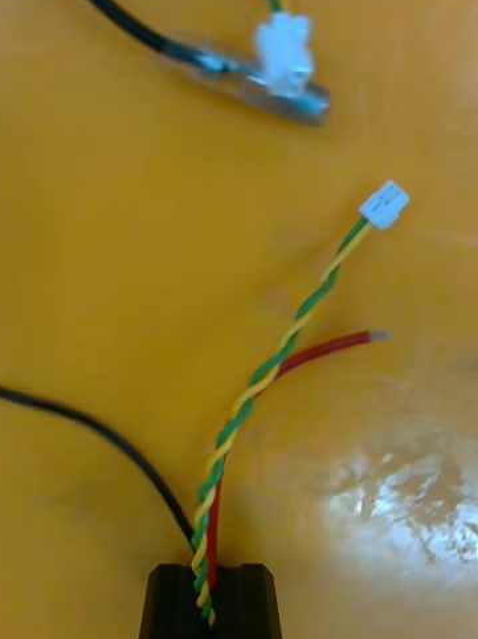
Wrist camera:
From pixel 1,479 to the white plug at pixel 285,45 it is 9cm.
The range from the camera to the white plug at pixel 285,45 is 6cm.
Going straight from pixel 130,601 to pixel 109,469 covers 3cm.
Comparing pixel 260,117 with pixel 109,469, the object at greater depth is pixel 109,469.
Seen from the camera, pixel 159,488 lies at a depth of 10cm.
